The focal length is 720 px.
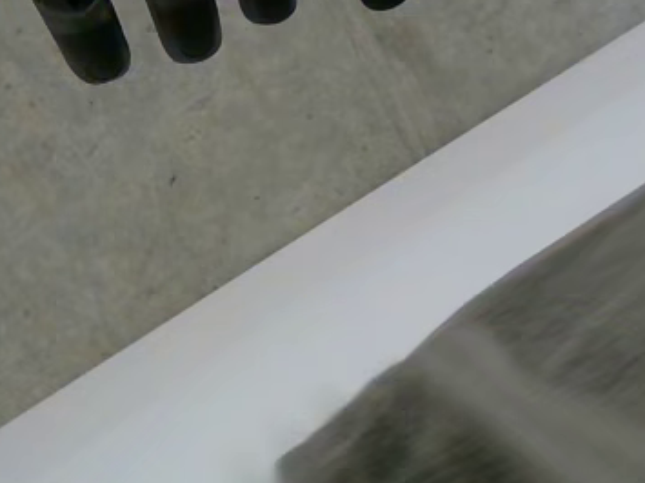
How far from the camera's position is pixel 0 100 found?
0.58 m

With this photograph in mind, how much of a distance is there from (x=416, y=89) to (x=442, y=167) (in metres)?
0.09

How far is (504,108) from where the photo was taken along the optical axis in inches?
27.53

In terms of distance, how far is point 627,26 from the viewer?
72.4 centimetres

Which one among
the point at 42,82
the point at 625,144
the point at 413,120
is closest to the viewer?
the point at 625,144

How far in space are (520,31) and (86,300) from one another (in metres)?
0.47

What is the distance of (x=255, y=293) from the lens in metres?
0.59

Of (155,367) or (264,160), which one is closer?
(155,367)

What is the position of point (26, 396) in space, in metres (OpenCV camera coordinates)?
(-0.243, 0.130, 0.616)

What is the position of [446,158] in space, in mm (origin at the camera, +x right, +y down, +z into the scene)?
(114, -76, 651)

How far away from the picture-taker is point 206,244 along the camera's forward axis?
64.0 cm

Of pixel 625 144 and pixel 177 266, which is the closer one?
pixel 625 144

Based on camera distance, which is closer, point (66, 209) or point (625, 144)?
point (625, 144)

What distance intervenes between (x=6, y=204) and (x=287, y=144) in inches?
9.08

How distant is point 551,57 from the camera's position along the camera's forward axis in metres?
0.70

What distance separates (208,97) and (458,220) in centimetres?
24.4

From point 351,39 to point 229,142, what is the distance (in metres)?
0.14

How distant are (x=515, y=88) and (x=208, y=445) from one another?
47.6 centimetres

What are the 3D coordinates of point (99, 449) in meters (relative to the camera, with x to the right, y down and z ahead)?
(-0.139, 0.131, 0.460)

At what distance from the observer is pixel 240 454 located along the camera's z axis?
1.215ft

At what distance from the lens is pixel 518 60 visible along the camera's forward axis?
69.6cm

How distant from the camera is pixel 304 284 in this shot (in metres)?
0.55

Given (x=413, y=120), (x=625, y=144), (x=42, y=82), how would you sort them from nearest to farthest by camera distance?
1. (x=625, y=144)
2. (x=42, y=82)
3. (x=413, y=120)
